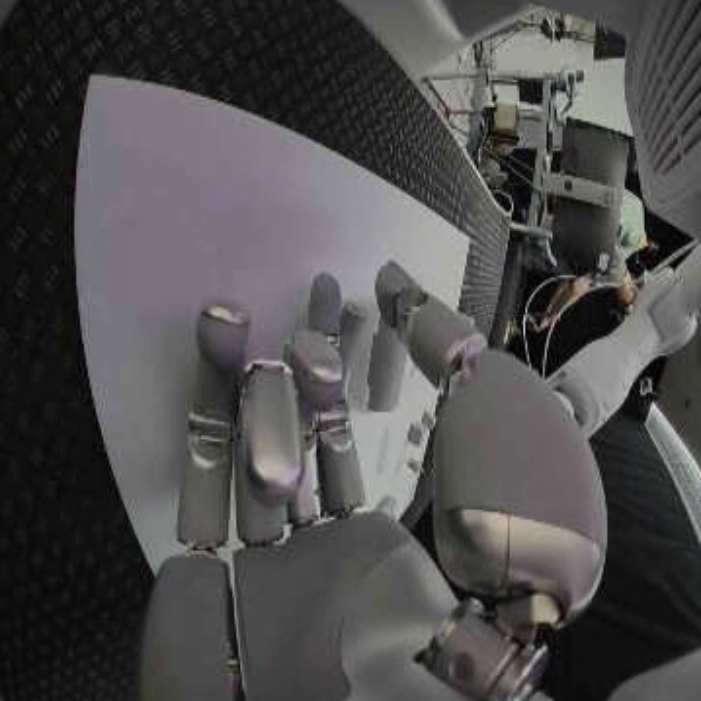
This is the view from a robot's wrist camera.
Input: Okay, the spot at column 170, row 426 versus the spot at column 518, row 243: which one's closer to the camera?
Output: It looks like the spot at column 170, row 426 is nearer.
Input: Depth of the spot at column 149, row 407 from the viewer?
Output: Roughly 8.9 cm from the viewpoint.
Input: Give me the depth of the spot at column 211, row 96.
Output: Estimated at 7.7 cm.
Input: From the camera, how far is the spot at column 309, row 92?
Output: The camera is 10.8 cm from the spot at column 309, row 92.
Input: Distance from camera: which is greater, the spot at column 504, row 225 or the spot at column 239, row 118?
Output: The more distant is the spot at column 504, row 225.
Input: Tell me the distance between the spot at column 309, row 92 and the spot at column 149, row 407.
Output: I'd say 13.7 cm.
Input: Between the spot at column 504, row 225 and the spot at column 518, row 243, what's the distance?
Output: Somewhere around 77.6 cm.
